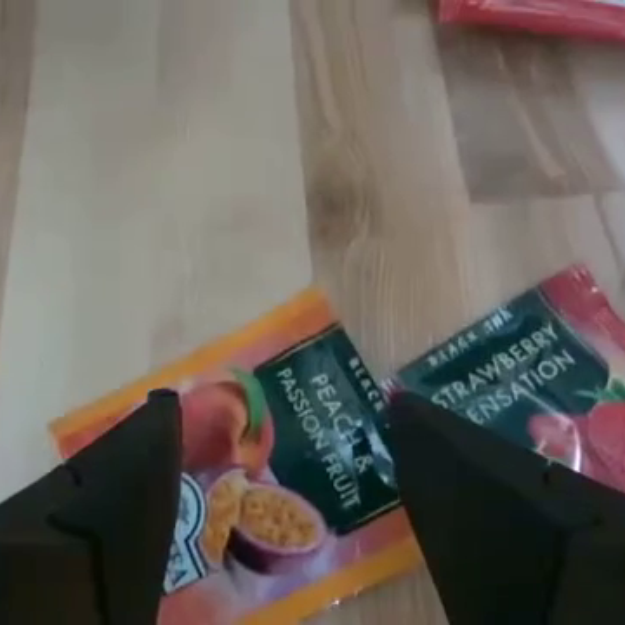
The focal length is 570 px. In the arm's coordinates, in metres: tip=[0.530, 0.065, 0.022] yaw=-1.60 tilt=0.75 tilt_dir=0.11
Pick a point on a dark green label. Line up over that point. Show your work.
Dark green label: pixel (328, 460)
Where the gripper would land: (291, 435)
Offset right in the picture ≈ 0.008 m
Offset up in the picture ≈ -0.006 m
Picture right, in the arm's axes = (cos(yaw), sin(yaw)) = (cos(-1.60), sin(-1.60)) = (-0.029, -1.000)
Picture up, in the arm's axes = (-sin(yaw), cos(yaw)) = (1.000, -0.029)
Move = offset right × picture right + offset up × picture up = 0.008 × (-0.029, -1.000) + (-0.006) × (1.000, -0.029) = (-0.006, -0.008) m
Target = tip + move = (0.530, 0.065) + (-0.006, -0.008) = (0.524, 0.057) m
Length of the move = √((-0.006)² + (-0.008)²) = 0.010 m
Lined up before moving (within 0.02 m)? 0.010 < 0.02, so yes
